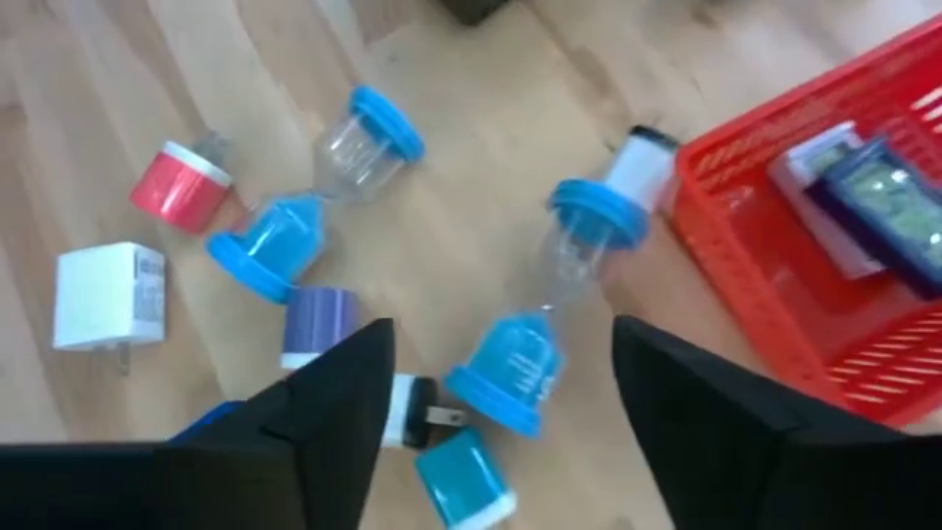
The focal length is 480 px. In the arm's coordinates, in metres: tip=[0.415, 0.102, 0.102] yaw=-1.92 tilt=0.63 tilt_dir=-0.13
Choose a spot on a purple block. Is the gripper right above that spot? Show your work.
Purple block: pixel (318, 318)
Where the gripper would land: (527, 359)
Gap right in the picture ~ -0.087 m
Gap up in the picture ~ 0.016 m
Picture right, in the arm's axes = (cos(yaw), sin(yaw)) = (cos(-1.92), sin(-1.92)) = (-0.342, -0.940)
Picture up, in the arm's axes = (-sin(yaw), cos(yaw)) = (0.940, -0.342)
Move = gap right * picture right + gap up * picture up = -0.087 * (-0.342, -0.940) + 0.016 * (0.940, -0.342) = (0.045, 0.076) m
New position = tip + move = (0.415, 0.102) + (0.045, 0.076) = (0.460, 0.178) m
Distance to move = sqrt(0.045**2 + 0.076**2) = 0.088 m
Lined up (within 0.02 m)? 0.088 >= 0.02, so no
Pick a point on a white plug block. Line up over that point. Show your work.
White plug block: pixel (102, 295)
Where the gripper would land: (527, 359)
Gap right in the picture ~ -0.190 m
Gap up in the picture ~ 0.028 m
Picture right, in the arm's axes = (cos(yaw), sin(yaw)) = (cos(-1.92), sin(-1.92)) = (-0.342, -0.940)
Picture up, in the arm's axes = (-sin(yaw), cos(yaw)) = (0.940, -0.342)
Move = gap right * picture right + gap up * picture up = -0.190 * (-0.342, -0.940) + 0.028 * (0.940, -0.342) = (0.091, 0.169) m
New position = tip + move = (0.415, 0.102) + (0.091, 0.169) = (0.506, 0.271) m
Distance to move = sqrt(0.091**2 + 0.169**2) = 0.192 m
Lined up already (within 0.02 m)? 0.192 >= 0.02, so no
